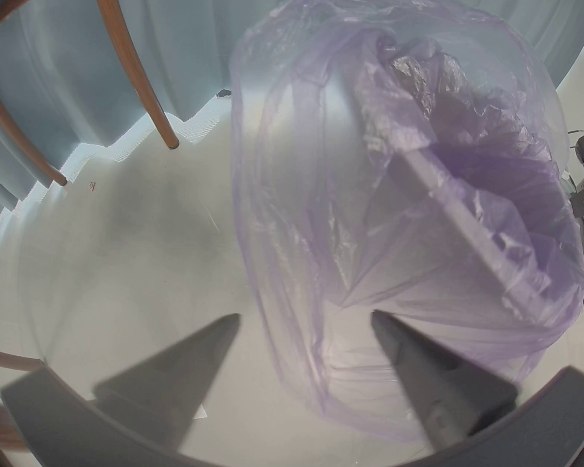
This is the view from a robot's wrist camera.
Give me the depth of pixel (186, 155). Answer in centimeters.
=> 34.1cm
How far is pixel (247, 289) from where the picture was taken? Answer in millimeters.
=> 262mm
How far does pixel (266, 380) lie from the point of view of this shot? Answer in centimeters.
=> 21.9cm
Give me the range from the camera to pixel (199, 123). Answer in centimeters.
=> 37.8cm
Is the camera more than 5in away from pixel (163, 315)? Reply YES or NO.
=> YES
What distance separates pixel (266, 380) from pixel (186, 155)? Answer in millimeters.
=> 412mm
